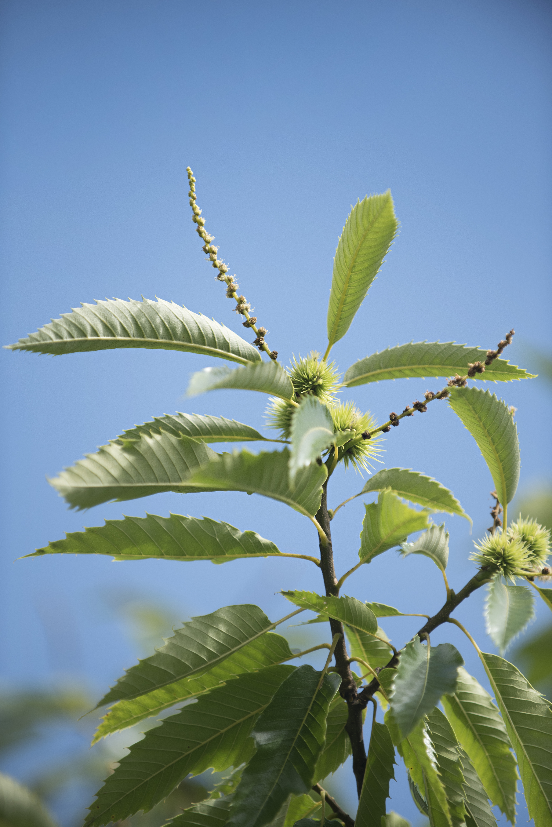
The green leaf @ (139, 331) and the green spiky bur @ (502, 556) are 25 centimetres apart.
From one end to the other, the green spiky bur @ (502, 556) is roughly 4 centimetres.
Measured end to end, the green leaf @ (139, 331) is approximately 14 centimetres.
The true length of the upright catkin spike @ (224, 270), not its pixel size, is 13 centimetres.
